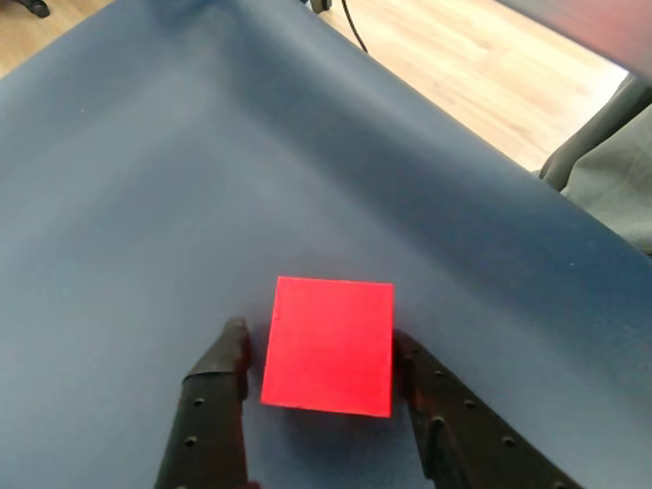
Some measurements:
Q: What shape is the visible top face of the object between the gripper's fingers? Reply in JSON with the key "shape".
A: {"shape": "square"}
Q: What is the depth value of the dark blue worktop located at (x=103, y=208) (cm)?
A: 16.1 cm
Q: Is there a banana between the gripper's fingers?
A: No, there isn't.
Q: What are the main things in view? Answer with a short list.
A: Gripper fingers, red block, dark blue surface, wooden floor
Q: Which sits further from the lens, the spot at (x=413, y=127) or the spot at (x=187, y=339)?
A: The spot at (x=413, y=127)
